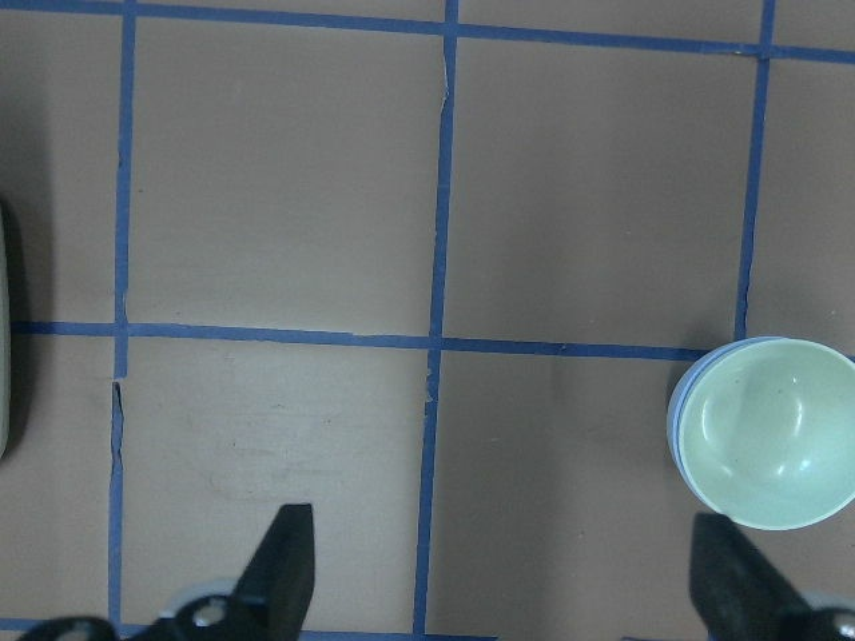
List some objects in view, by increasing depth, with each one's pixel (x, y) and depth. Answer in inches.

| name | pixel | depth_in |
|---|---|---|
| light green bowl | [766, 434] | 19.1 |
| white object | [218, 586] | 19.4 |

